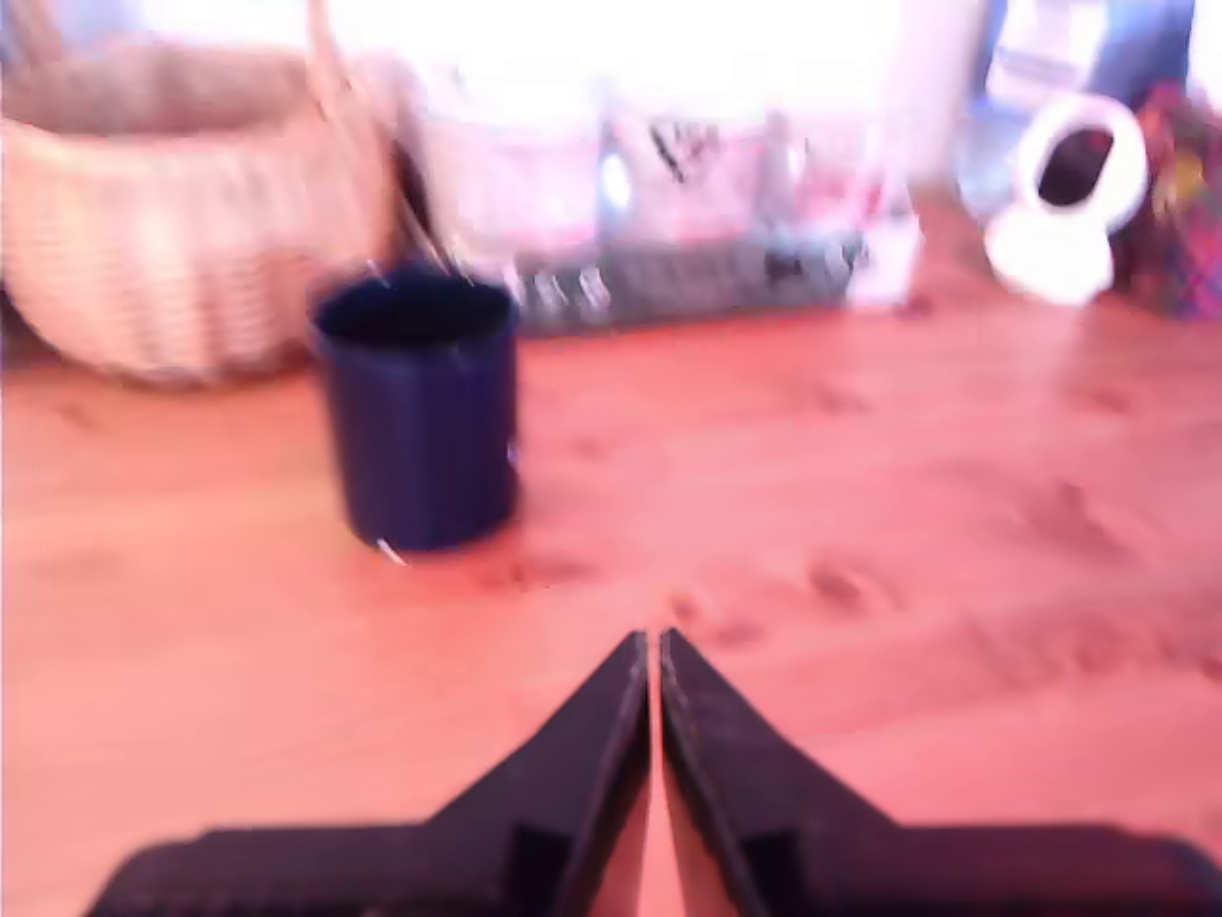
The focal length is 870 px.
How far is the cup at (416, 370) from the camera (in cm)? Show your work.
Physical size ≈ 12.1 cm
Edges: (416, 264), (416, 551)
Size in the image = 551 - 264 = 287 px
Depth = focal length × physical size / size in the image = 870 × 12.1 / 287 = 36.7 cm
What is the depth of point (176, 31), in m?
0.54
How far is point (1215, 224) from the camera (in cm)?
54.9
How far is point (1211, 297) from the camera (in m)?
0.58
